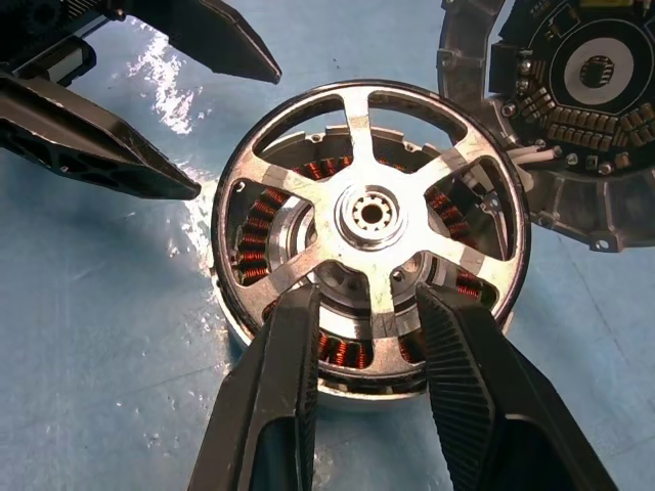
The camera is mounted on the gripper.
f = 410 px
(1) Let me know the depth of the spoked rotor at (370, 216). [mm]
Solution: approx. 104 mm
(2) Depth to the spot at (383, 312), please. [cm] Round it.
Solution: approx. 10 cm
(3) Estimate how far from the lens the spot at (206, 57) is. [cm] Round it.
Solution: approx. 17 cm
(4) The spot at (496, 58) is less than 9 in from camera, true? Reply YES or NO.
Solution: YES
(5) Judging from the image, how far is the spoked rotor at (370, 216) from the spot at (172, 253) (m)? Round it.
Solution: approx. 0.09 m
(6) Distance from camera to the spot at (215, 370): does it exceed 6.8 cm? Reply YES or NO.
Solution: YES
